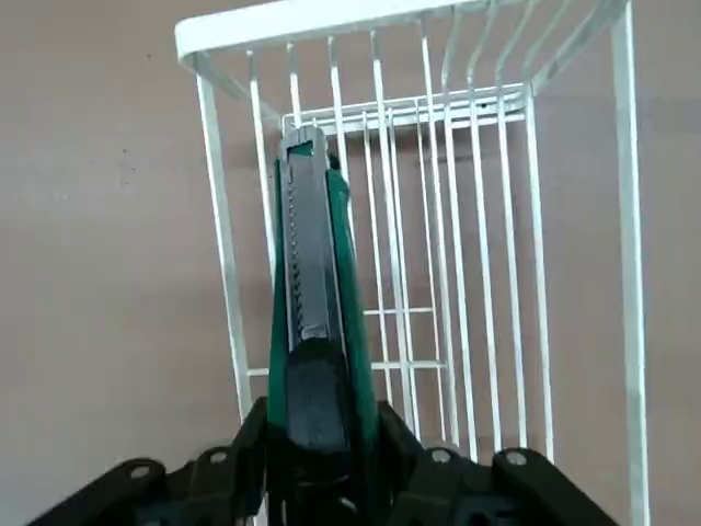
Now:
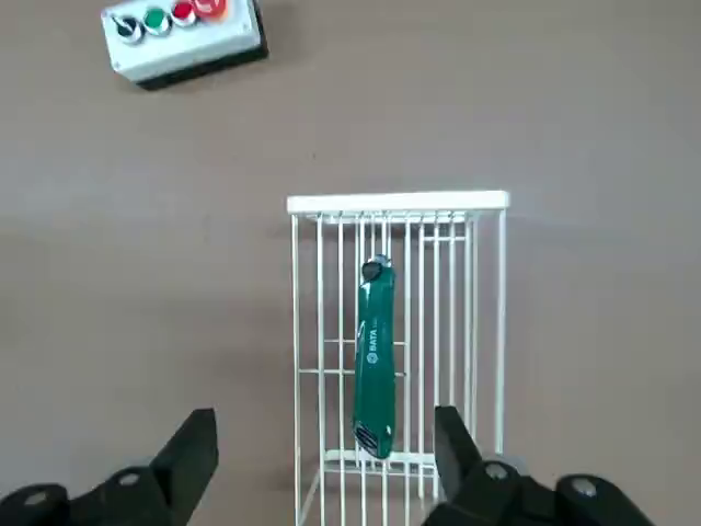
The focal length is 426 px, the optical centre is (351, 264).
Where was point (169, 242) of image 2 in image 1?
[74, 197]
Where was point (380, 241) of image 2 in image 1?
[379, 156]
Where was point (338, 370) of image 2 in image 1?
hidden
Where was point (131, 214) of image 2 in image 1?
[17, 161]
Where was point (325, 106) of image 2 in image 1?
out of view
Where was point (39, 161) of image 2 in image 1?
out of view
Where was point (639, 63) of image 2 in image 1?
out of view
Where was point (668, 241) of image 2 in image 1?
out of view
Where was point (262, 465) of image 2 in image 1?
hidden
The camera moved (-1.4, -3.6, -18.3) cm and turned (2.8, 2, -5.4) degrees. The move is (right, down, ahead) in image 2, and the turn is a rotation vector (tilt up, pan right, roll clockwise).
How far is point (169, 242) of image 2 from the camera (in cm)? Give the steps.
In image 1: (74, 197)
Lens distortion: small
Corrected for the turn = (74, 197) rotated by (-2.8, -2, 5.4) degrees = (61, 190)
Shift in x = 61 - 169 = -108 px
Pixels from centre = 61 - 351 = -290 px
Depth = (focal length * move right - pixels from centre * move ahead) / shift = (426 * (-1.4) - (-290) * (-18.3)) / (-108) = (-596.4 - 5307) / (-108) = -5903.4 / (-108) = 54.7 cm
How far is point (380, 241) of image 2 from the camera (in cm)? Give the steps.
In image 1: (379, 156)
Lens distortion: small
Corrected for the turn = (379, 156) rotated by (-2.8, -2, 5.4) degrees = (373, 180)
Shift in y = 180 - 241 = -61 px
Pixels from centre = 180 - 264 = -84 px
Depth = (focal length * move down - pixels from centre * move ahead) / shift = (426 * (-3.6) - (-84) * (-18.3)) / (-61) = (-1533.6 - 1537.2) / (-61) = -3070.8 / (-61) = 50.3 cm
